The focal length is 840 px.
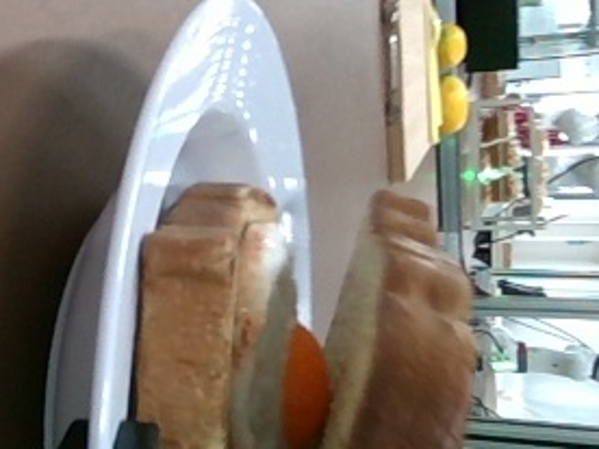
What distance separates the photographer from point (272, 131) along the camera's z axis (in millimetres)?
270

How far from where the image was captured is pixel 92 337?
16.7 cm

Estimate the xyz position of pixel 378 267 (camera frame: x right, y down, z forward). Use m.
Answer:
(0.018, 0.010, 0.205)

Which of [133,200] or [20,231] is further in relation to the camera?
[20,231]

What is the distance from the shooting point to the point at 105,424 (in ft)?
0.451

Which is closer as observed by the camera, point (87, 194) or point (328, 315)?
point (87, 194)

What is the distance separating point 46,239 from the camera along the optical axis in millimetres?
204

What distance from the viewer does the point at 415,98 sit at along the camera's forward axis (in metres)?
0.909

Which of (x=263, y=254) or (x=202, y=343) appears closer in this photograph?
(x=202, y=343)

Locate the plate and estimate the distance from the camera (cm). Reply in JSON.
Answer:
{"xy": [207, 109], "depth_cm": 22.3}

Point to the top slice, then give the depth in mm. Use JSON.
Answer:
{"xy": [406, 387], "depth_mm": 181}

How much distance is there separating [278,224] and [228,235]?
39 millimetres

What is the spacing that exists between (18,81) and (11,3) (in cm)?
1.8

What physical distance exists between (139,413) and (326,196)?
391 millimetres

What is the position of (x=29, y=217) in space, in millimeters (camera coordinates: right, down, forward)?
(-65, -1, 196)

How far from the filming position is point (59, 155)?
0.210m

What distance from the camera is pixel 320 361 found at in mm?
205

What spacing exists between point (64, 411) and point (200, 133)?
9.7 cm

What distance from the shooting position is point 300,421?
19.6 centimetres
